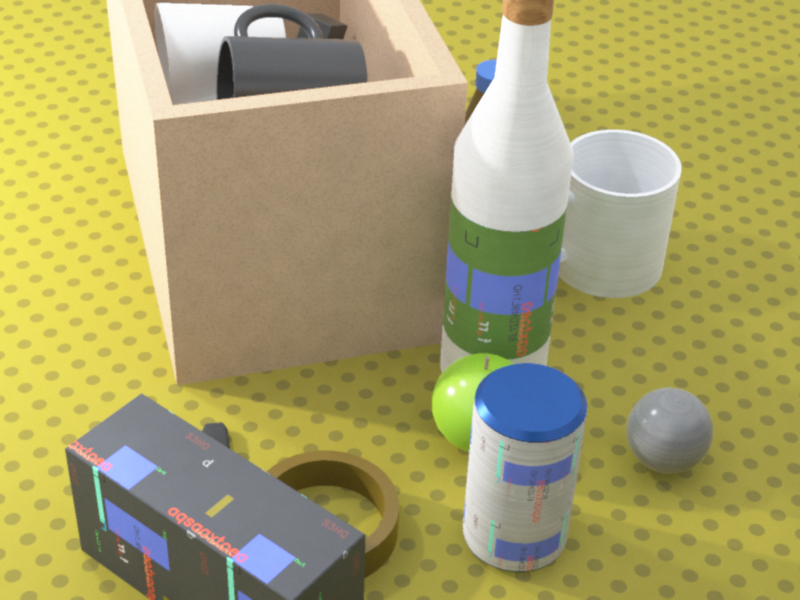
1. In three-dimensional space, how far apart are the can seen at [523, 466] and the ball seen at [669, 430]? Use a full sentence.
The can seen at [523, 466] and the ball seen at [669, 430] are 5.6 in apart.
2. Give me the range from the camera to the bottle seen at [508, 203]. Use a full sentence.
The distance between the lens and the bottle seen at [508, 203] is 35.9 in.
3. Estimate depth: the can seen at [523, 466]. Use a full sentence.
The distance between the lens and the can seen at [523, 466] is 33.1 in.
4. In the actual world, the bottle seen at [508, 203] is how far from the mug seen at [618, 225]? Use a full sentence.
The 3D distance between the bottle seen at [508, 203] and the mug seen at [618, 225] comes to 7.2 in.
